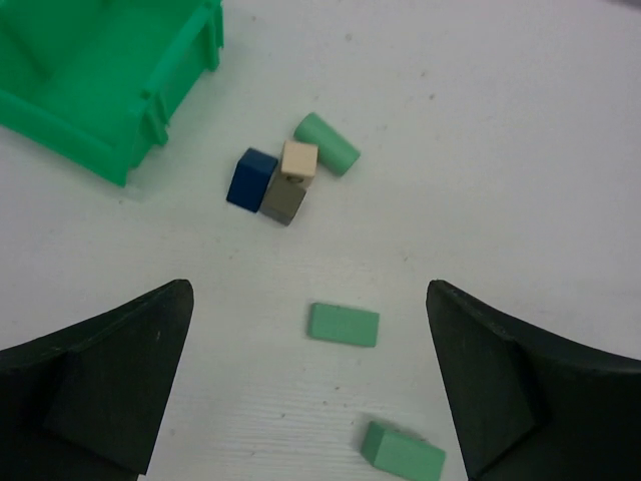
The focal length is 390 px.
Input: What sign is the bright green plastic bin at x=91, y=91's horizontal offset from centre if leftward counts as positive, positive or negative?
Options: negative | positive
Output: positive
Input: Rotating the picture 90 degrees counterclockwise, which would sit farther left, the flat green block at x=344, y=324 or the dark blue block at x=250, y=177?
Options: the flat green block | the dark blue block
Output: the dark blue block
